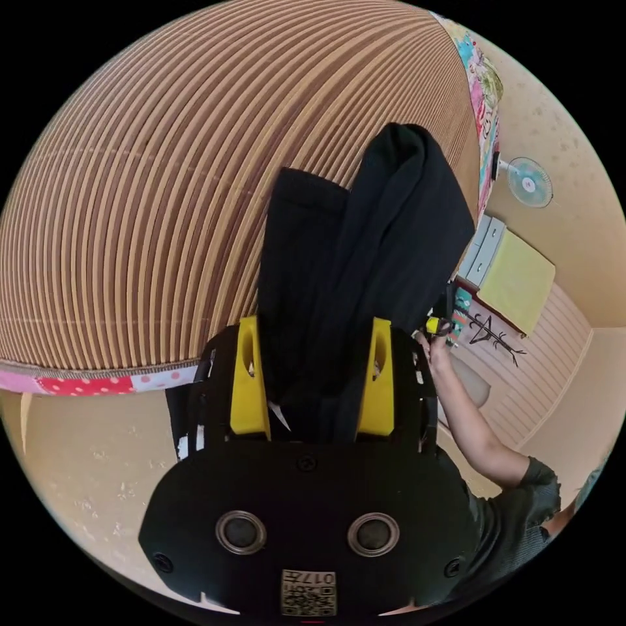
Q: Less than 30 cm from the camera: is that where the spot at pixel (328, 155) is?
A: yes
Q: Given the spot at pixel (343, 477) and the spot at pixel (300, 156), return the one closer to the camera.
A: the spot at pixel (343, 477)
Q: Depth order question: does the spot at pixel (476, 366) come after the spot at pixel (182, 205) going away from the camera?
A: yes
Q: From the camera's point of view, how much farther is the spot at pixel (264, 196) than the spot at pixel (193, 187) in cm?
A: approximately 3.8 cm
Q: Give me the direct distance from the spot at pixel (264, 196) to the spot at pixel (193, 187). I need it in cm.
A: approximately 5.5 cm
